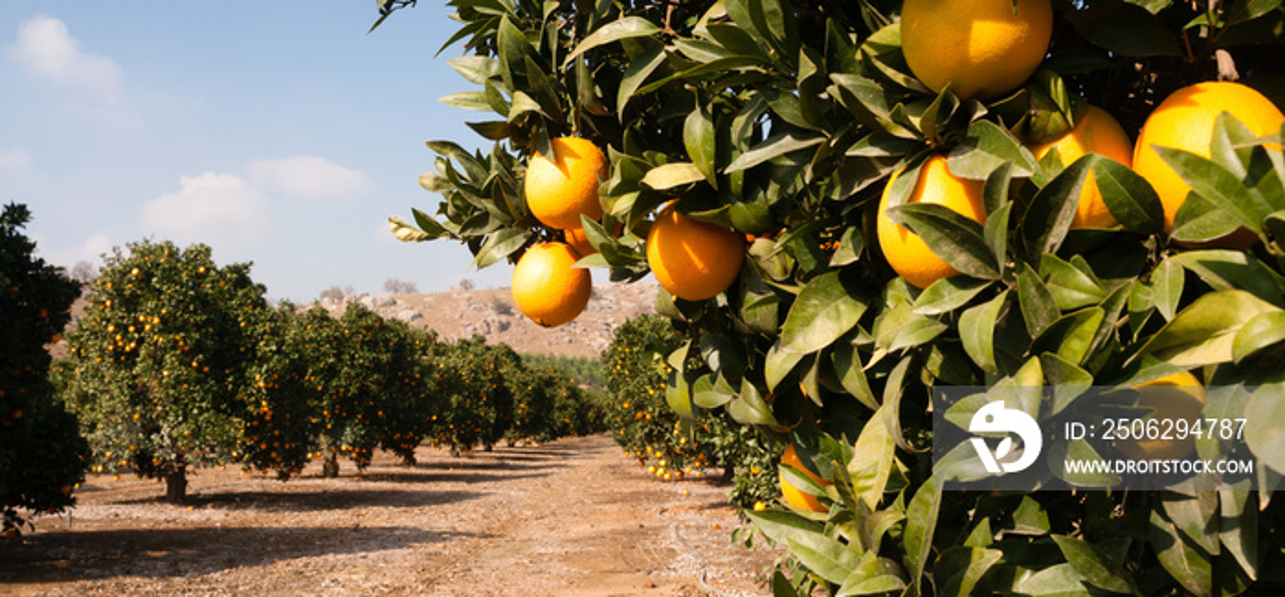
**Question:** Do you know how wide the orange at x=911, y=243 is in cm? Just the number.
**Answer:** 6.7

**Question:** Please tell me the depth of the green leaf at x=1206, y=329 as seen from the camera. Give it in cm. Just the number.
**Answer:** 53.0

